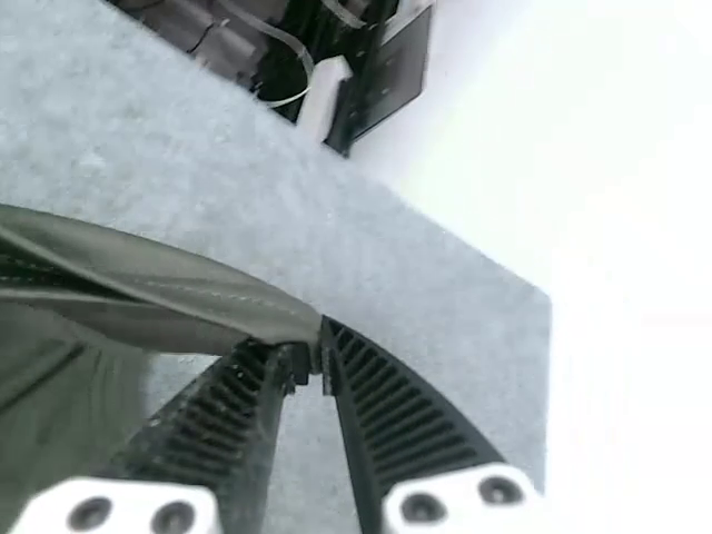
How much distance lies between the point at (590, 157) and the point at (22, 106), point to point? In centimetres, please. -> Approximately 52.7 cm.
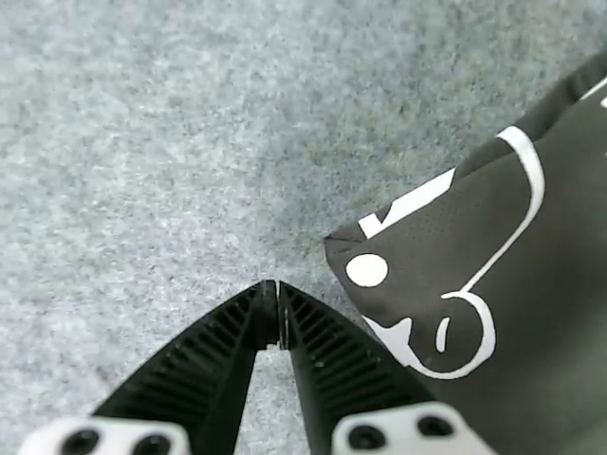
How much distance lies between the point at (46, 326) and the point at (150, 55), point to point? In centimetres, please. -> Approximately 8.8 cm.
